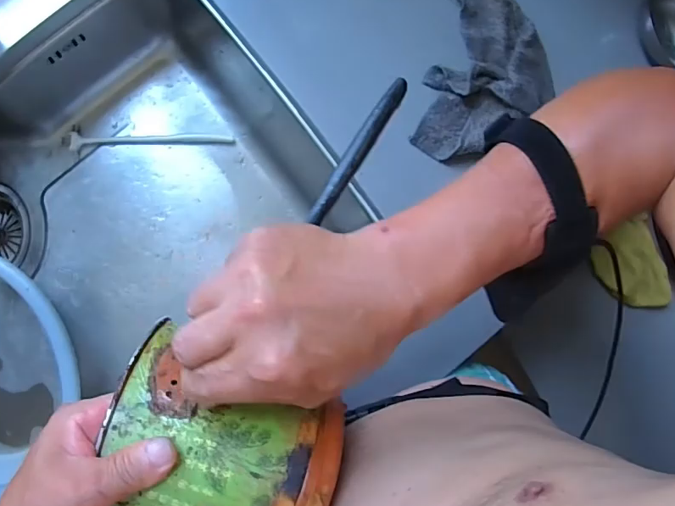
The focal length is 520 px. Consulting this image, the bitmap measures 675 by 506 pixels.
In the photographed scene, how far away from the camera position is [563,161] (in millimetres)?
256

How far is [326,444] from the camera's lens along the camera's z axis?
296mm

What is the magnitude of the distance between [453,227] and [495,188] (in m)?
0.032

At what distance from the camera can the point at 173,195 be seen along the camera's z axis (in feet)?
2.082

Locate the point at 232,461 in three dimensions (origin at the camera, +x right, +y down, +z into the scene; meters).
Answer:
(-0.057, 0.119, 0.275)

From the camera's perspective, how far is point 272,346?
223 mm

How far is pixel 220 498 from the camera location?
10.58 inches

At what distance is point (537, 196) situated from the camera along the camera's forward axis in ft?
0.844

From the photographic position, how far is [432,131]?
0.469 meters

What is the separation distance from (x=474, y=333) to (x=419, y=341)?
6.0 centimetres

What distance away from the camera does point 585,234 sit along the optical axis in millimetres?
276

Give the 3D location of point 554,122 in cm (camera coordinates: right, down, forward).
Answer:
(12.0, -7.1, 26.1)

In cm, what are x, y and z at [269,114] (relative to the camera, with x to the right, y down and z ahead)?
(-8.2, -17.2, 62.9)

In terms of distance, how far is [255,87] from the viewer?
0.616 m

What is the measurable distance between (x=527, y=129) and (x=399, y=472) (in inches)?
8.32

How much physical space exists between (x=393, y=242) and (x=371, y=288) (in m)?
0.027

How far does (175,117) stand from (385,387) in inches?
16.88
